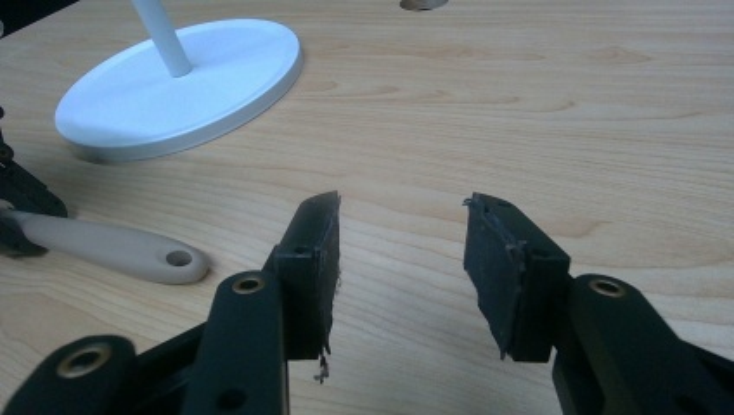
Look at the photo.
### What's the depth of the point at <149, 213> in this frame, in mm? A rough figure will do.
227 mm

### how far between the point at <104, 64> and the point at <149, 213>
(Unit: mm) A rough figure will do.
229 mm

### The point at <80, 287> is it farther from camera than the point at <347, 332>? Answer yes or no.
yes

### Which one is more distant from the lens: the point at <238, 215> or the point at <127, 75>?
the point at <127, 75>

### What distance is the point at <104, 64> from the camera at, in mm? A rough figure will do.
360 mm

### What distance is the point at <225, 187> from the camera at, in mm? A rough figure will do.
232 mm

### How distant is the point at <127, 75> from the point at <238, 215>, in mm? A rough figure will do.
233 mm

